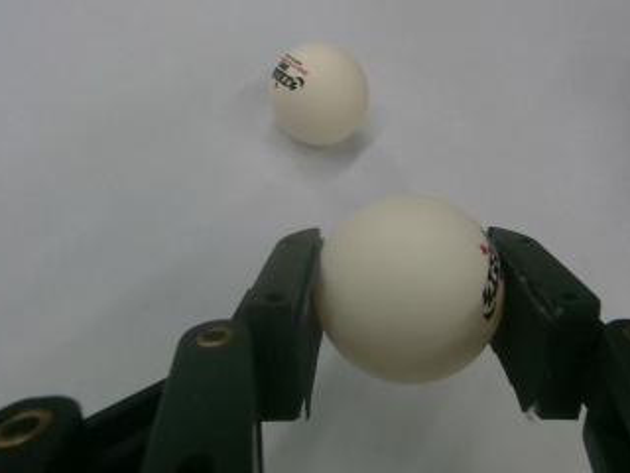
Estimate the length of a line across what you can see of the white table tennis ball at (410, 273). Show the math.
True size ≈ 3.2 cm
Endpoints: (410, 196), (410, 381)
Apparent size = 381 − 196 = 185 px
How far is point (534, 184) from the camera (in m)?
0.204
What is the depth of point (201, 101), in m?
0.184
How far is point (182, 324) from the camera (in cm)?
14.1
